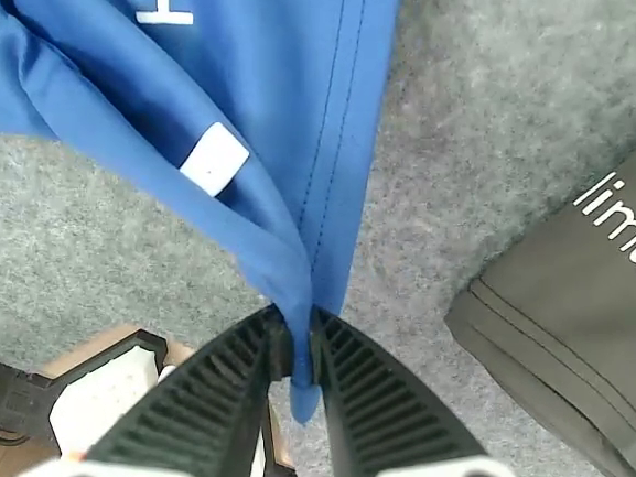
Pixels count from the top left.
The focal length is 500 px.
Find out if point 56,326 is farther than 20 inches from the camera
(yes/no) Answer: No.
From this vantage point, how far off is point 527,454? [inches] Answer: From where the picture was taken, point 527,454 is about 10.8 inches away.
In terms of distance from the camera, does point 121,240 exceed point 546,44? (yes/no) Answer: Yes.
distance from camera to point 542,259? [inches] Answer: Point 542,259 lies at roughly 8.0 inches from the camera.
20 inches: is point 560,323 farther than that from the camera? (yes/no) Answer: No.
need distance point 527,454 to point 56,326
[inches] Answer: Going straight from point 527,454 to point 56,326 covers 10.1 inches.
